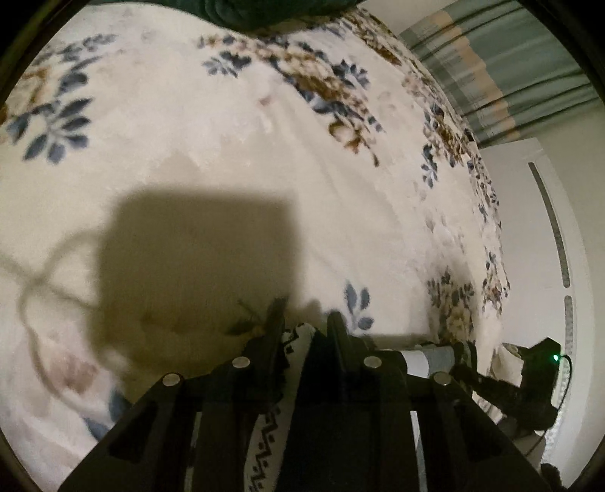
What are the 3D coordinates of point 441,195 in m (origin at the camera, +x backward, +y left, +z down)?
(-0.310, -0.214, -0.097)

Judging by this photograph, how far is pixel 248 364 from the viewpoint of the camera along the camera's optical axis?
7.8cm

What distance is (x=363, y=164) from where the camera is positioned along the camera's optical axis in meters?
0.20

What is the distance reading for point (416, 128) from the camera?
308 mm

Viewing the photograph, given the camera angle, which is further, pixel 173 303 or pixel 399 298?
pixel 399 298

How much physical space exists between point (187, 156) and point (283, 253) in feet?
0.26

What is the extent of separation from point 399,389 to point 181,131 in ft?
0.53

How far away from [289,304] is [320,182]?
0.09 meters

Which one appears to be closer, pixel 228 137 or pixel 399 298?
pixel 228 137

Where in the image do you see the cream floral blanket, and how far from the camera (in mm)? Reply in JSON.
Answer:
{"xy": [226, 151], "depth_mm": 124}

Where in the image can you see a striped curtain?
(491, 76)

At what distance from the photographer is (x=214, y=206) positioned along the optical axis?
11.5 cm

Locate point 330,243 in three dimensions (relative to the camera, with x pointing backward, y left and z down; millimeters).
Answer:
(-158, -17, -9)

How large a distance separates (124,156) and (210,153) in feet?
0.17

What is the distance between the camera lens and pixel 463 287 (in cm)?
30.6

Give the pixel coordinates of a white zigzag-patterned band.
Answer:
(295, 344)

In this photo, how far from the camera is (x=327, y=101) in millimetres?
190

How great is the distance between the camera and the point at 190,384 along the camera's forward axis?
0.07 m

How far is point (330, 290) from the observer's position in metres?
0.15

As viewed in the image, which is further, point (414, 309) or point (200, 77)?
point (414, 309)
